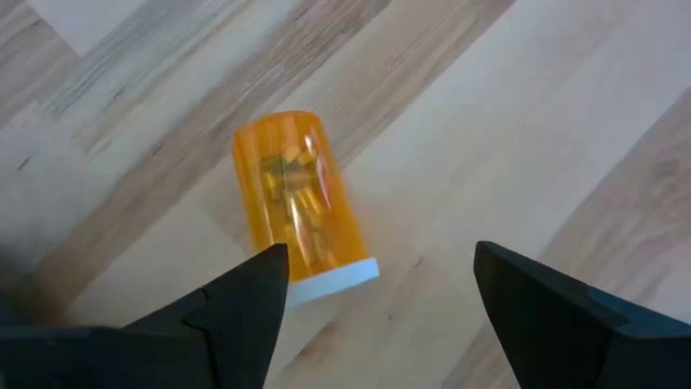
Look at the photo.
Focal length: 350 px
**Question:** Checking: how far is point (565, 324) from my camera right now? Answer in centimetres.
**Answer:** Looks like 6.7 cm.

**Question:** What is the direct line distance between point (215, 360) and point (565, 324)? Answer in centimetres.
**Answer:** Looks like 6.6 cm.

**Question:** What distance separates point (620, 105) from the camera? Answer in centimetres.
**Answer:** Roughly 16.4 cm from the viewpoint.

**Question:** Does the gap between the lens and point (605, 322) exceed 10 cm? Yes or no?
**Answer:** No.

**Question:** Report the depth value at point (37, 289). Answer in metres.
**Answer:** Around 0.159 m.

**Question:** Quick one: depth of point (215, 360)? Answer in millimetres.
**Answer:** It's roughly 62 mm from the lens.

